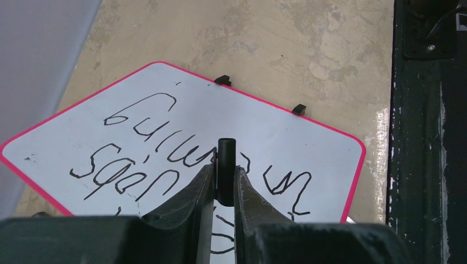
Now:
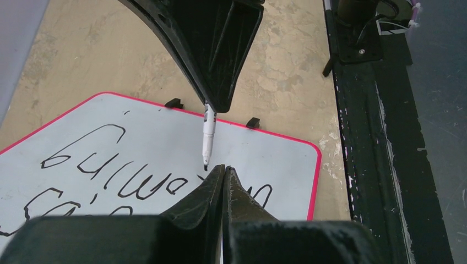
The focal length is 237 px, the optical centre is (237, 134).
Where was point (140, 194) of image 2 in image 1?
[187, 162]
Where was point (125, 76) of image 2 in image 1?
[179, 48]
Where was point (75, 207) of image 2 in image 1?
[131, 163]
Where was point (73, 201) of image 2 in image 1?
[129, 158]
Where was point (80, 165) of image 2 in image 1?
[135, 127]
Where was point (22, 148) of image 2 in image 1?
[88, 104]
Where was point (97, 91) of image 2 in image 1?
[152, 60]
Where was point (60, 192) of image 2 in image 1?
[118, 149]
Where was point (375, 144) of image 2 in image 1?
[427, 150]
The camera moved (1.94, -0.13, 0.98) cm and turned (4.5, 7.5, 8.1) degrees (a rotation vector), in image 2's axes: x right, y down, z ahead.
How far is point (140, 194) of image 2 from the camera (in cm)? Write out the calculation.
Match in image 1: (187, 162)
Lens distortion: small
Without the rotation = (187, 162) rotated by (-4.5, -7.5, -8.1) degrees = (159, 192)
Parallax in x = 159 - 140 = 19 px
Pixels from centre = 159 - 237 = -78 px
Depth = (focal length * move right - pixels from centre * move ahead) / parallax = (237 * 1.94 - (-78) * 0.98) / 19 = (459.78 - (-76.44)) / 19 = 536.22 / 19 = 28.2 cm
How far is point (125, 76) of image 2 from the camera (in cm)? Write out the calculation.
Match in image 1: (179, 48)
Lens distortion: small
Without the rotation = (179, 48) rotated by (-4.5, -7.5, -8.1) degrees = (136, 76)
Parallax in x = 136 - 125 = 11 px
Pixels from centre = 136 - 237 = -101 px
Depth = (focal length * move right - pixels from centre * move ahead) / parallax = (237 * 1.94 - (-101) * 0.98) / 11 = (459.78 - (-98.98)) / 11 = 558.76 / 11 = 50.8 cm
